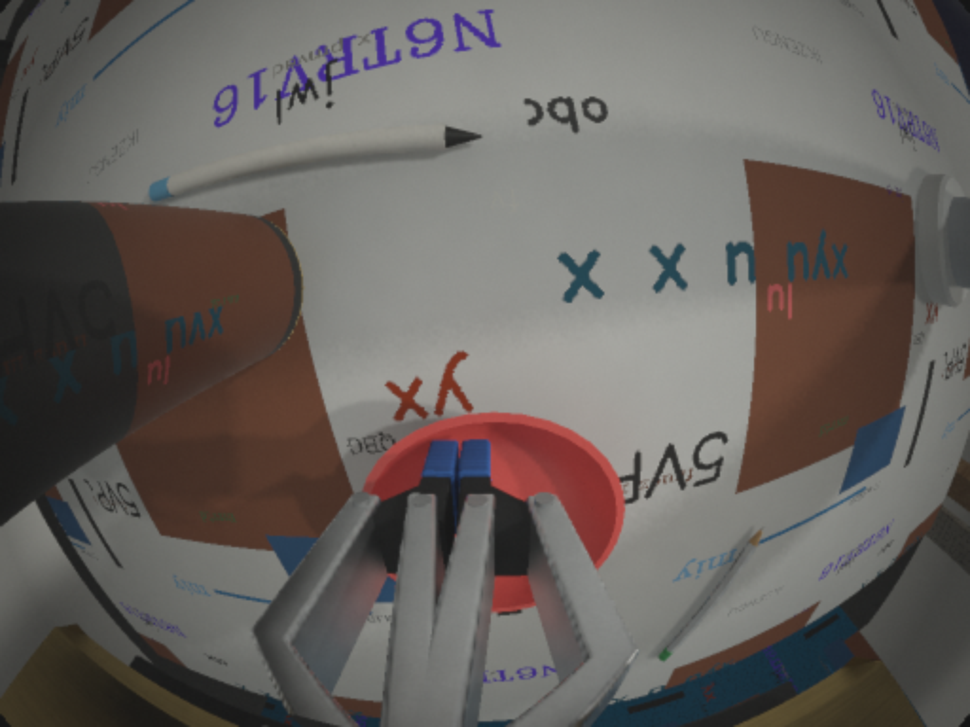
<question>Am I to the right of the pencil @ (713, 595), meaning I should slide left?</question>
<answer>Nope.</answer>
<question>Am I to the right of the can @ (124, 322), meaning I should slide left?</question>
<answer>Yep.</answer>
<question>Am I to the right of point (573, 35), meaning I should slide left?</question>
<answer>Nope.</answer>
<question>Am I to the right of point (338, 163), meaning I should slide left?</question>
<answer>Yep.</answer>
